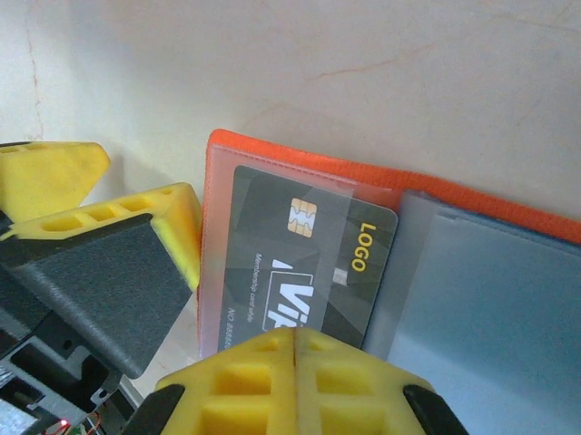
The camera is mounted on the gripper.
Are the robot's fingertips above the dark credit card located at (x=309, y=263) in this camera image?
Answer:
no
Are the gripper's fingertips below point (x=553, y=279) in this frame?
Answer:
yes
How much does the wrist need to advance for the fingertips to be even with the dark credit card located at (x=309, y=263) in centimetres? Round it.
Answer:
2 cm
